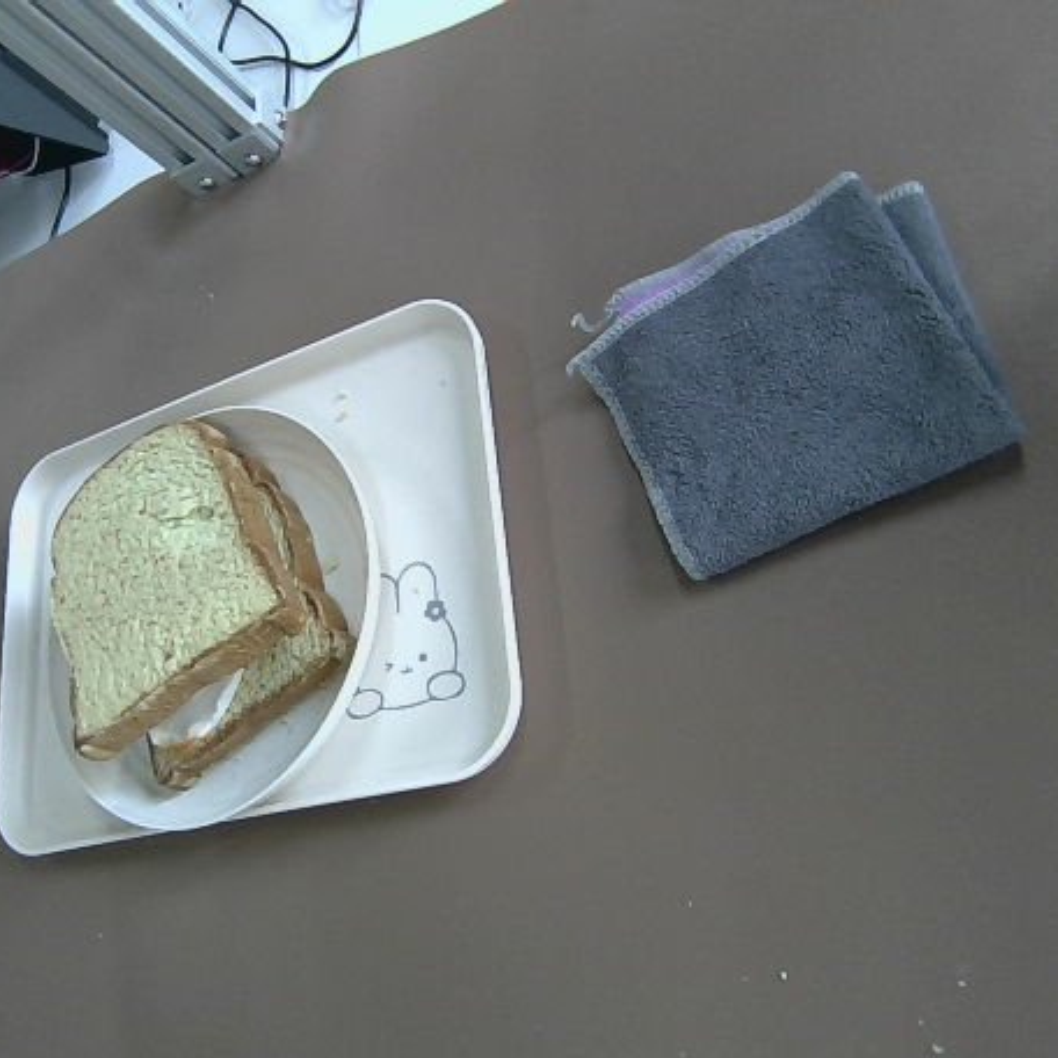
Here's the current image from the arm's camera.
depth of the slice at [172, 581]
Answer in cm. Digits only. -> 47.3
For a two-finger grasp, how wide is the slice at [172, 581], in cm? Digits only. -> 11.5
